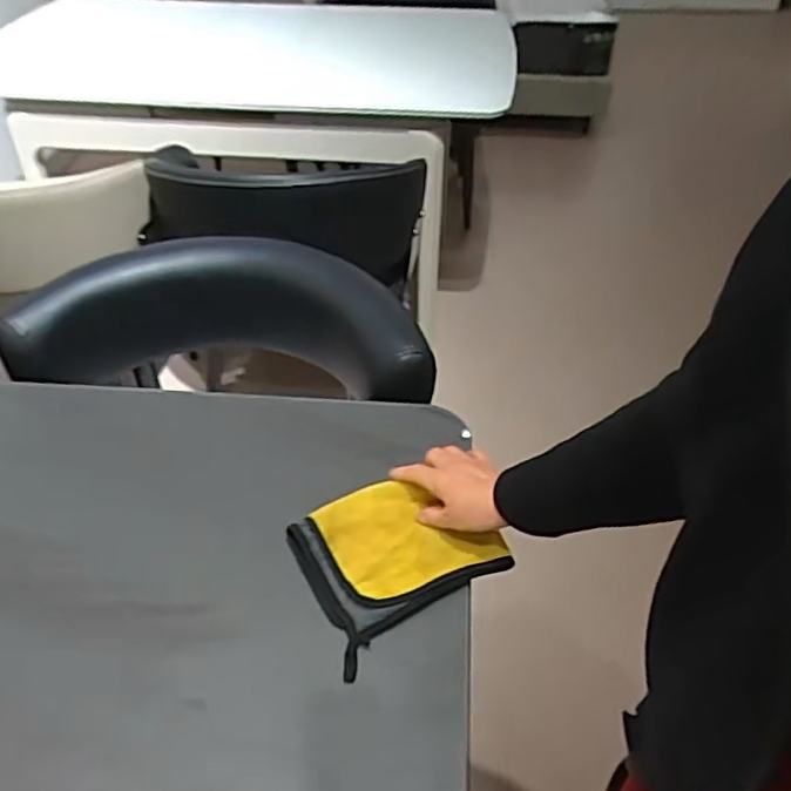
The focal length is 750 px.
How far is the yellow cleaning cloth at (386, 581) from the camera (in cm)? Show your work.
Endpoints: (342, 676), (511, 554)
Physical size ≈ 19.8 cm
Size in pixels = √((511 − 342)² + (676 − 554)²) = 208 px
Depth = focal length × physical size / size in pixels = 750 × 19.8 / 208 = 71.4 cm
